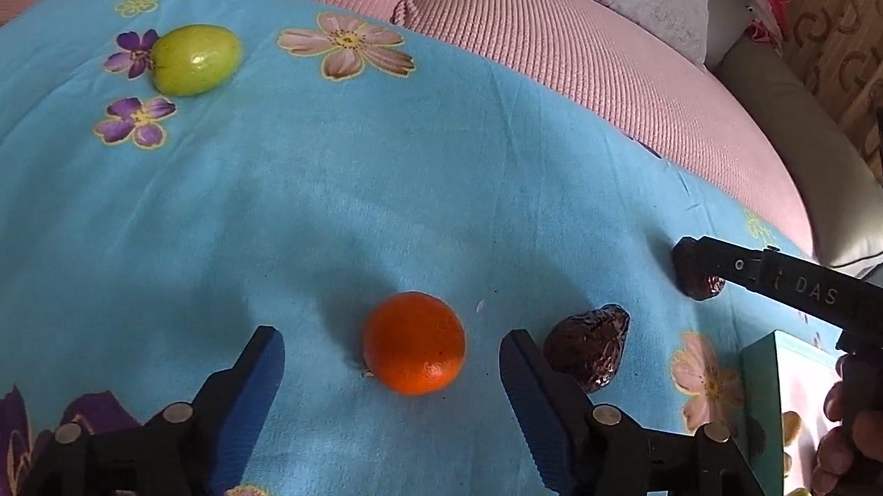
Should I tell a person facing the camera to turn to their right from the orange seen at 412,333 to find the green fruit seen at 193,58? yes
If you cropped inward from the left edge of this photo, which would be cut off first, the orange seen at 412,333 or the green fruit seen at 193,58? the green fruit
